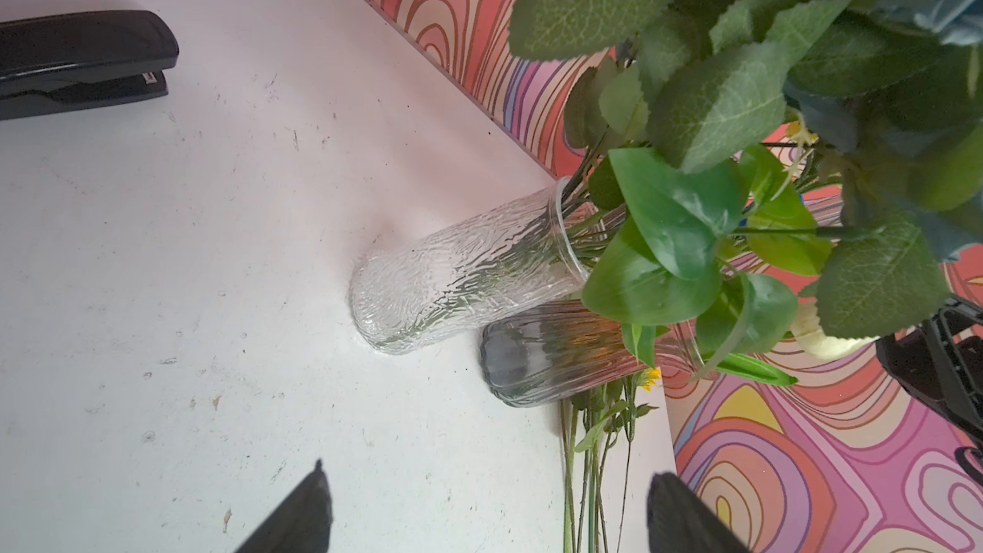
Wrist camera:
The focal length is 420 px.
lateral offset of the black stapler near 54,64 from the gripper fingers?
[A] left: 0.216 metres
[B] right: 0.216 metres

A

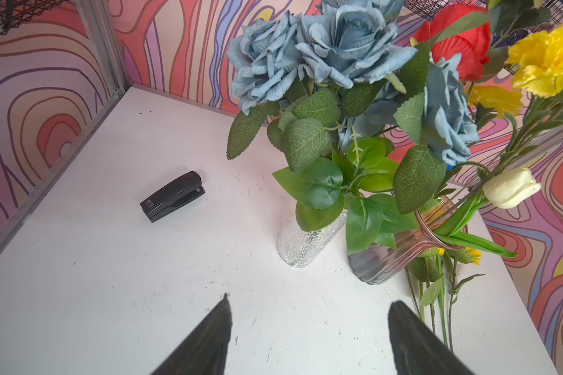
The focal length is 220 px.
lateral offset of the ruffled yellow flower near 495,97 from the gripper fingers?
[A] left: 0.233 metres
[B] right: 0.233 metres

B

